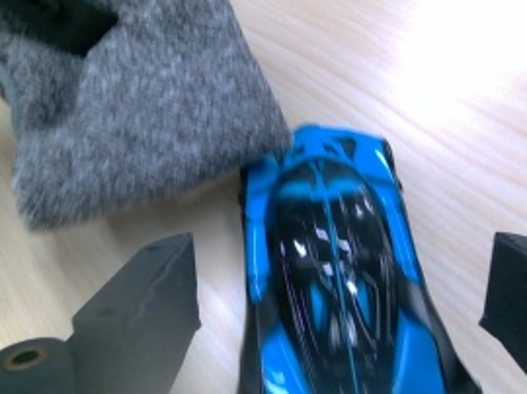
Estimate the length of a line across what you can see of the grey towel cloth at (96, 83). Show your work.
Physical span ≈ 9.0 cm
Edges: (13, 117), (238, 27)
Apparent span = √((238 - 13)² + (117 - 27)²) = 242 px
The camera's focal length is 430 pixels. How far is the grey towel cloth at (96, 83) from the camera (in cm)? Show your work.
Distance = focal length · physical span / apparent span = 430 · 9.0 / 242 = 16.0 cm
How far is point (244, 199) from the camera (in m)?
0.17
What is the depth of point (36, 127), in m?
0.15
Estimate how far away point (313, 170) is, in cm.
17.7
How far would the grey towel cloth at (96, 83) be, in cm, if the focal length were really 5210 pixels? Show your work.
Distance = focal length · physical span / apparent span = 5210 · 9.0 / 242 = 193.8 cm
